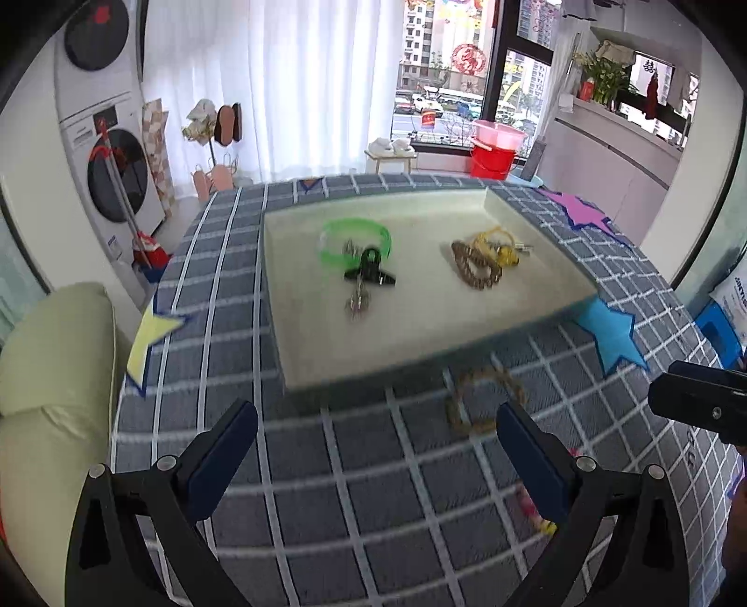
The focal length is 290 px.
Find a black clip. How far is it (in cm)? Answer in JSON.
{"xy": [369, 272], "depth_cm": 23.5}
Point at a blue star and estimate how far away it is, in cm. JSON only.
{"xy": [610, 327], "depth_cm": 23.3}
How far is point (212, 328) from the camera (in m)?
0.209
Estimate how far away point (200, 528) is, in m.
0.113
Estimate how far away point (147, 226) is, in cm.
115.7
